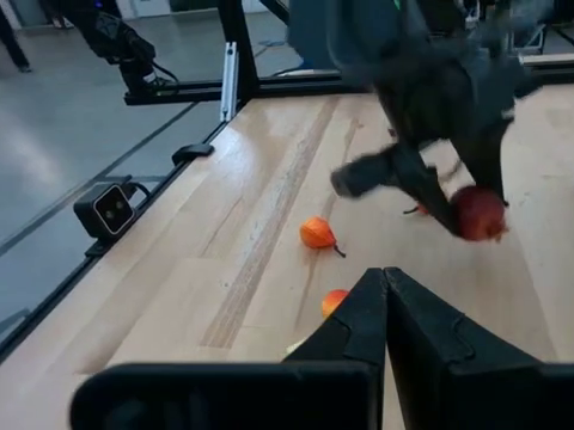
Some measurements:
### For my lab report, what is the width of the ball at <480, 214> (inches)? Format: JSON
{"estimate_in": 1.6}

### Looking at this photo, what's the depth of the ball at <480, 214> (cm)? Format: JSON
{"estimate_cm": 31.3}

